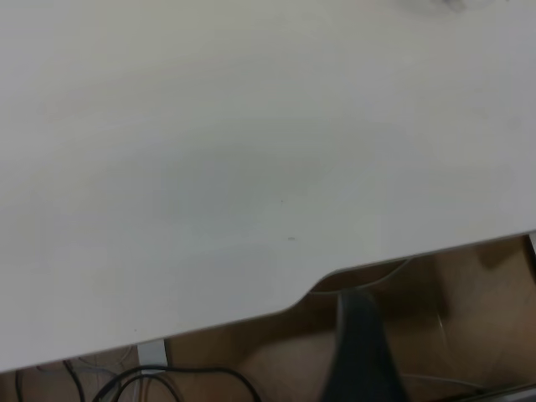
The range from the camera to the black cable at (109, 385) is 1261 millimetres.
